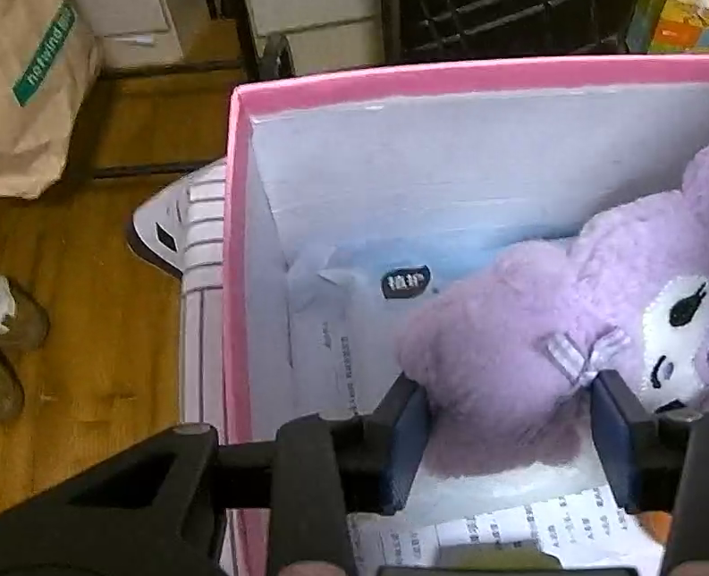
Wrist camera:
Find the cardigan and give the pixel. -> The camera can't see the cardigan from here.
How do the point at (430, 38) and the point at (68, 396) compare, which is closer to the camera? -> the point at (430, 38)
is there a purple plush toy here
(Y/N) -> Y
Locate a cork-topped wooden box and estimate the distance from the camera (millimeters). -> No cork-topped wooden box in view, so I can't say.
